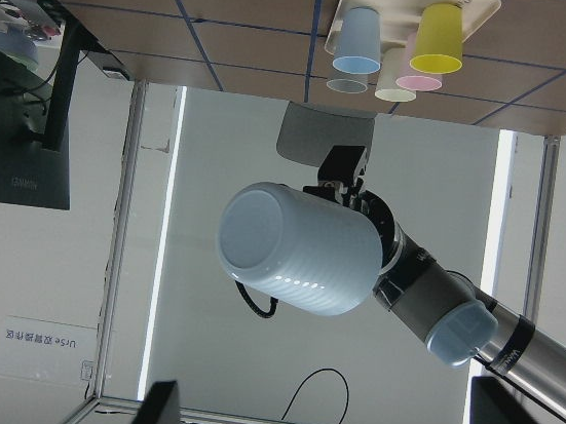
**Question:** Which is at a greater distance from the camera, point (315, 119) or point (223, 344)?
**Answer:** point (223, 344)

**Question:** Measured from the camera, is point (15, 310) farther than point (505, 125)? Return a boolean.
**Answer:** True

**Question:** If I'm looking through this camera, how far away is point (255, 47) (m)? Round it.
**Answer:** 1.0

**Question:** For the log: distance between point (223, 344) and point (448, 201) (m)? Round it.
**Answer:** 1.4

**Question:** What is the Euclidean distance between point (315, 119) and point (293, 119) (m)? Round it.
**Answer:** 0.1

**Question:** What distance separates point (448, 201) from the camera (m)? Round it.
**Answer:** 2.5

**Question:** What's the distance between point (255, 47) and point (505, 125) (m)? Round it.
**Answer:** 0.7

